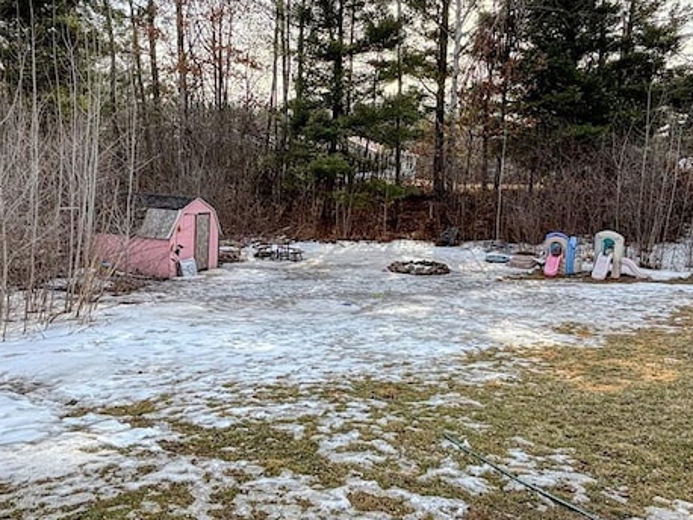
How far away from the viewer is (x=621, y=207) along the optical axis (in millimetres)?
11404

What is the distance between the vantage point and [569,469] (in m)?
3.03

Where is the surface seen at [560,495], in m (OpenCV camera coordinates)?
(1.07, 1.17, 2.75)

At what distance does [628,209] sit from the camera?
11197 millimetres

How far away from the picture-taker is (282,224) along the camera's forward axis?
50.6ft

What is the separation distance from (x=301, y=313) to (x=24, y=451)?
411 cm

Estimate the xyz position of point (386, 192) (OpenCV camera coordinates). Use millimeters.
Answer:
(1072, -1849, 14334)

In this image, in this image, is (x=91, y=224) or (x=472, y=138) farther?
(x=472, y=138)

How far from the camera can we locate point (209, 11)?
14666mm

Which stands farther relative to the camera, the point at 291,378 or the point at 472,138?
the point at 472,138

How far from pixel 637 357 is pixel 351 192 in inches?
407

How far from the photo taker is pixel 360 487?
2.76 meters

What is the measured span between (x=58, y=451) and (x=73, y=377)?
1.46 metres

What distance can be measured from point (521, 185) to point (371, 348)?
407 inches

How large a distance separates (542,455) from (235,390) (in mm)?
2219

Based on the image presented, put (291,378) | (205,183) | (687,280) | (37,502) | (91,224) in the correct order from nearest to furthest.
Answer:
(37,502) → (291,378) → (91,224) → (687,280) → (205,183)

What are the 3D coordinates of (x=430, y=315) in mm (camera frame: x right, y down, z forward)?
(1078, 706, 6930)

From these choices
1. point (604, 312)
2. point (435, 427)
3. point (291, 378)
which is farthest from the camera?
point (604, 312)

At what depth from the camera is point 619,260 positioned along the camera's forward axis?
9572mm

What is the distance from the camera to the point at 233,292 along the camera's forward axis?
8219 millimetres

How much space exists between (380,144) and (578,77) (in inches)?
212

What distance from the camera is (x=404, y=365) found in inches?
192

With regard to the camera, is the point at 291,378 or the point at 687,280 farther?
the point at 687,280
